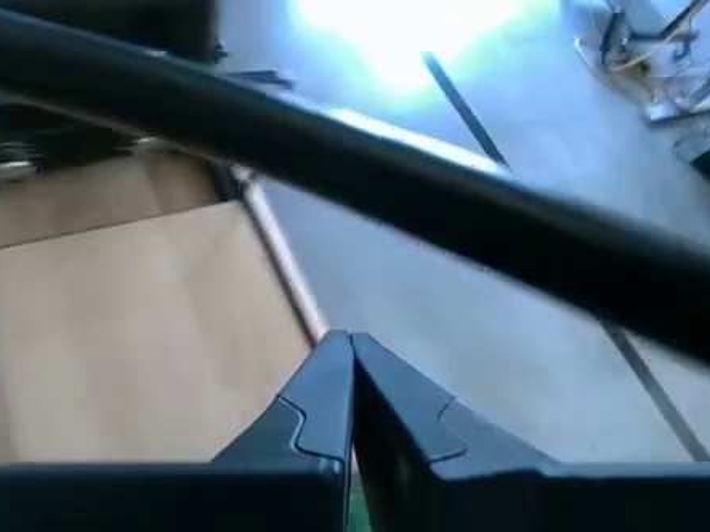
Relative to the camera, the spot at pixel (18, 369) sits at a depth of 294 millimeters.
Between the spot at pixel (194, 212) and the spot at pixel (138, 439), the object deeper in the scene is the spot at pixel (194, 212).
The spot at pixel (704, 79) sits 2874 millimeters from the camera.
The range from the camera to the spot at pixel (101, 205) is 412 millimeters.
The picture puts the spot at pixel (566, 377) at a depth of 1833 millimeters.
In camera coordinates, the spot at pixel (101, 348) has a depth of 321 millimeters.
